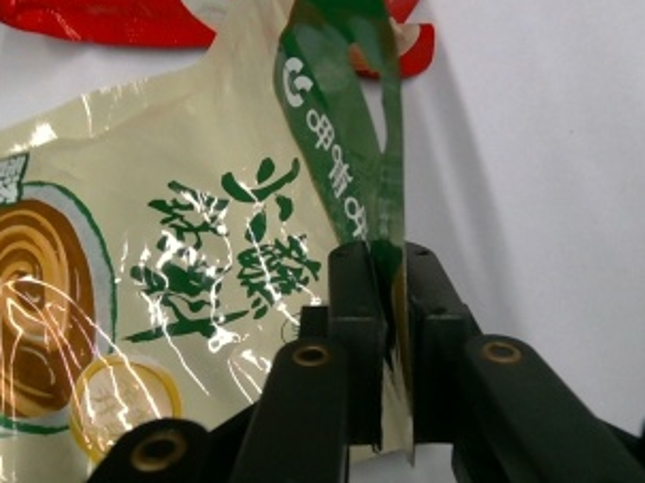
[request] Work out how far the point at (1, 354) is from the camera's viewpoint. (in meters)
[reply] Maybe 0.119m.
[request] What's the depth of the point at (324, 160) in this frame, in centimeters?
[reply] Its depth is about 10.7cm.
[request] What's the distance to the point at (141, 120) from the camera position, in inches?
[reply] Roughly 5.9in from the viewpoint.
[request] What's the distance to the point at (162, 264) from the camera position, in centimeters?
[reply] About 12.3cm.
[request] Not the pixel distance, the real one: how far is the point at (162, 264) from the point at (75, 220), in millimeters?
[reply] I'd say 28mm.
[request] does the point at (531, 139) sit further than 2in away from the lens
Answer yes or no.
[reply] Yes.
